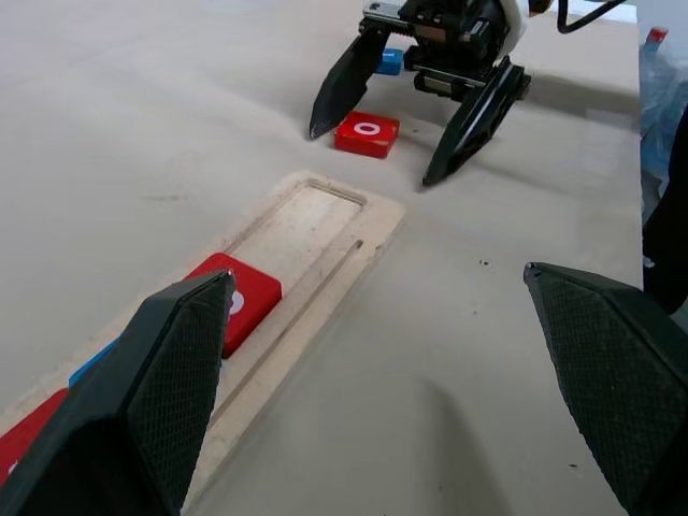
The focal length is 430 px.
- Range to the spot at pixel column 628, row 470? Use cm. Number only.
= 6.7
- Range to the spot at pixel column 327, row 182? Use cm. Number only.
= 21.1
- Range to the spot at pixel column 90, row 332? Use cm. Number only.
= 14.5
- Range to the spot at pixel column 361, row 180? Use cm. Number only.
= 22.0
